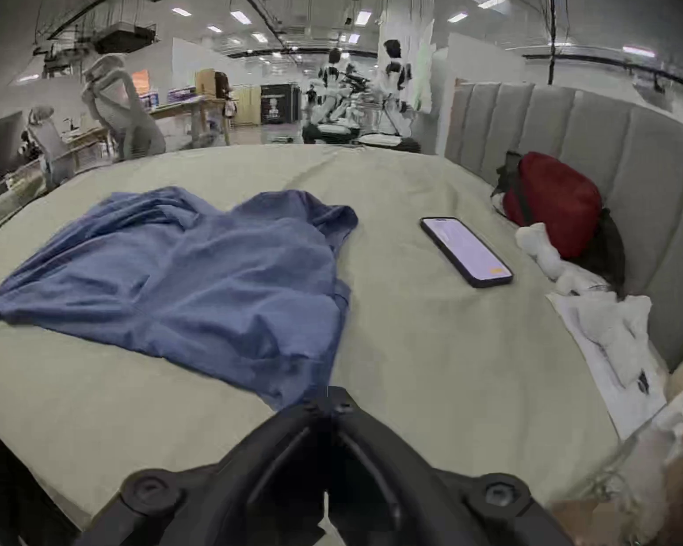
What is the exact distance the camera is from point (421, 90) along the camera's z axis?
2.693 metres

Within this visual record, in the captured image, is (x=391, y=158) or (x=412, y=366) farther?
(x=391, y=158)

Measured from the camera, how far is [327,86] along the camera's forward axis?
9.421 ft

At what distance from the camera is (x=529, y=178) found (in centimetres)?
38.8

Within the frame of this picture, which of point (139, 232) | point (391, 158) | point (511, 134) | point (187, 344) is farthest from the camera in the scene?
point (391, 158)

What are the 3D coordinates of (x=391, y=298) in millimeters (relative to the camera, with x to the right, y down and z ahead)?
(49, 25, 243)

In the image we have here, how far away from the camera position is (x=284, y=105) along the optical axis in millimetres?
6093

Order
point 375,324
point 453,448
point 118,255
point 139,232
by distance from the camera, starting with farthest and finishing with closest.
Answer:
point 139,232 → point 118,255 → point 375,324 → point 453,448

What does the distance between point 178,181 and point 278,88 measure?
24.418 feet

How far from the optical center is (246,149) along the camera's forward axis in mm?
851

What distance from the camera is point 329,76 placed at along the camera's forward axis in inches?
107.65

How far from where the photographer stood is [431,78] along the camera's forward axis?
2.672 meters

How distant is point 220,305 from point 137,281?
0.398ft

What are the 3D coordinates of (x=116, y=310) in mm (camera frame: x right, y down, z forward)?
(-208, 34, 170)

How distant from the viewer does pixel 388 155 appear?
843 millimetres

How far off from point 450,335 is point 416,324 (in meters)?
0.033

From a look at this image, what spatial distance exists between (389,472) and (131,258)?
0.338 m

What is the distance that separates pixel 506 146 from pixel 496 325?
0.636 m

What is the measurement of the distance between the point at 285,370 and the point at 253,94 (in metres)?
8.117

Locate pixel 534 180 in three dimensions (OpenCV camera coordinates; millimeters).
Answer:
(378, -181, 379)

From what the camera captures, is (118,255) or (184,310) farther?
(118,255)

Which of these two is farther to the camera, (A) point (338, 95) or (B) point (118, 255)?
(A) point (338, 95)

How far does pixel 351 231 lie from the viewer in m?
0.343
